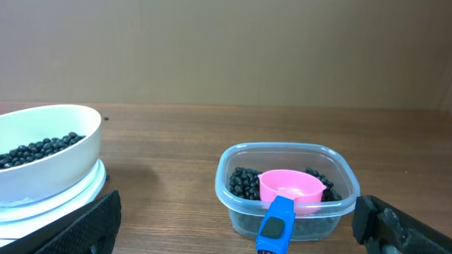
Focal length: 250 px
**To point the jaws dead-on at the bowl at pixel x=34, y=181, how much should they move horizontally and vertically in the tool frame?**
Left 0.220 m, then down 0.099 m

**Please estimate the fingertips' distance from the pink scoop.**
Approx. 0.216 m

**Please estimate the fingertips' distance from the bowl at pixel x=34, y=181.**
Approx. 0.276 m

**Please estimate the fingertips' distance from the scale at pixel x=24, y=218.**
Approx. 0.317 m

